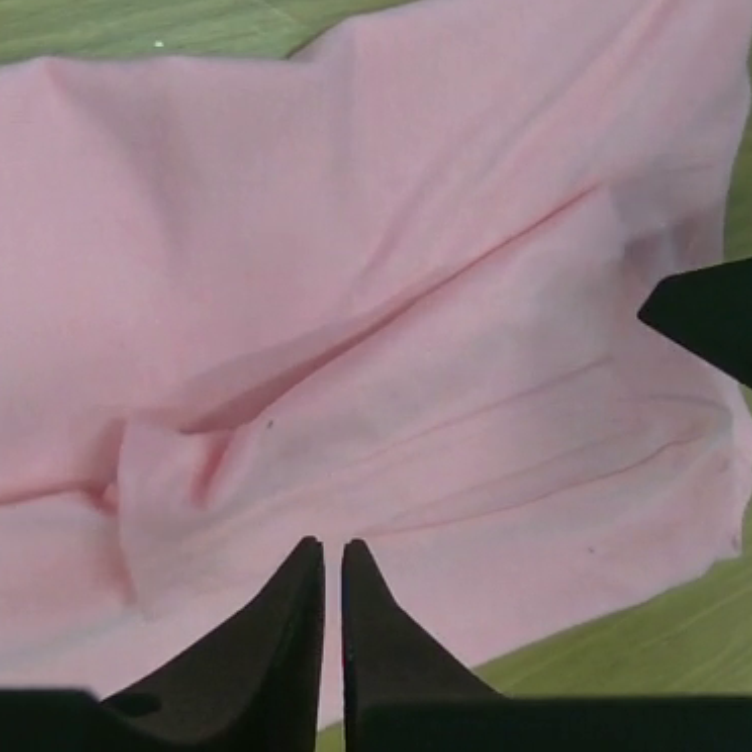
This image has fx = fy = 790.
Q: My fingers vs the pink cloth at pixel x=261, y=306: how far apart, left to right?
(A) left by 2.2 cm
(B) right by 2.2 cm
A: A
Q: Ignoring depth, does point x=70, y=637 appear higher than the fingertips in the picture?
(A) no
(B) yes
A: A
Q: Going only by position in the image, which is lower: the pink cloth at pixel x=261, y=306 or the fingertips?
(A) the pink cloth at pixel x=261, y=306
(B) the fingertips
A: B
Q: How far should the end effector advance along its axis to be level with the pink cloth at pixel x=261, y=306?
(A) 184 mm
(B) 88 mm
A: B
